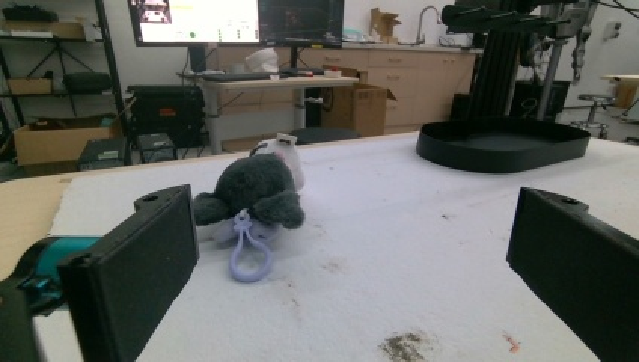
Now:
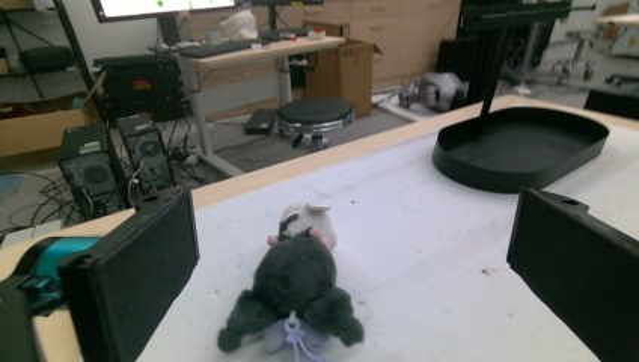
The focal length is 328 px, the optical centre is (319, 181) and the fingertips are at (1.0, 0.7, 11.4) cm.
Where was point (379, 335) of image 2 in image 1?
[327, 246]
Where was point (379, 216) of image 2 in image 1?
[352, 178]
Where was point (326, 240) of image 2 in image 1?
[290, 166]
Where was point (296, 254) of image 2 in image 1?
[255, 160]
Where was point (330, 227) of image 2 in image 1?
[298, 161]
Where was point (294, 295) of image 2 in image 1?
[247, 190]
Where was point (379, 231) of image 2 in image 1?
[349, 186]
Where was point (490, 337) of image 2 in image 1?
[436, 255]
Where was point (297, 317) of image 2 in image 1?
[248, 212]
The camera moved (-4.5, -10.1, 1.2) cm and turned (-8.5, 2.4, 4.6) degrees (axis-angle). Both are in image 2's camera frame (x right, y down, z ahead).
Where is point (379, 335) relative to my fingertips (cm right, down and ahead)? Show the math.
In image 1: (327, 246)
Lens distortion: small
Without the rotation = (327, 246) rotated by (8.5, -2.4, -4.6) degrees = (316, 196)
Shift in y = 196 - 335 = -139 px
Pixels from centre = 196 - 181 = 15 px
Depth = (focal length * move down - pixels from centre * move ahead) / shift = (328 * (-10.1) - 15 * 1.2) / (-139) = (-3312.8 - 18) / (-139) = -3330.8 / (-139) = 24.0 cm
Right of the camera = (x - centre x) * depth / focal length = (379 - 319) * 24.0 / 328 = 4.4 cm
Down from the camera = (y - centre y) * depth / focal length = (335 - 181) * 24.0 / 328 = 11.3 cm
Offset = (right, down, depth) - fingertips = (4.4, 11.3, 24.0) - (1.0, 0.7, 11.4) = (3.4, 10.6, 12.6) cm
If I closed now, would that point be between the fingertips? no
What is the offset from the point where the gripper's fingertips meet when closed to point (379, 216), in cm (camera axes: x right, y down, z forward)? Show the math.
In image 1: (352, 178)
Lens distortion: small
Without the rotation = (352, 178) rotated by (8.5, -2.4, -4.6) degrees = (336, 127)
Shift in y = 127 - 216 = -89 px
Pixels from centre = 127 - 181 = -54 px
Depth = (focal length * move down - pixels from centre * move ahead) / shift = (328 * (-10.1) - (-54) * 1.2) / (-89) = (-3312.8 - (-64.8)) / (-89) = -3248 / (-89) = 36.5 cm
Right of the camera = (x - centre x) * depth / focal length = (379 - 319) * 36.5 / 328 = 6.7 cm
Down from the camera = (y - centre y) * depth / focal length = (216 - 181) * 36.5 / 328 = 3.9 cm
Offset = (right, down, depth) - fingertips = (6.7, 3.9, 36.5) - (1.0, 0.7, 11.4) = (5.7, 3.2, 25.1) cm
If I closed now, would that point be between the fingertips? no
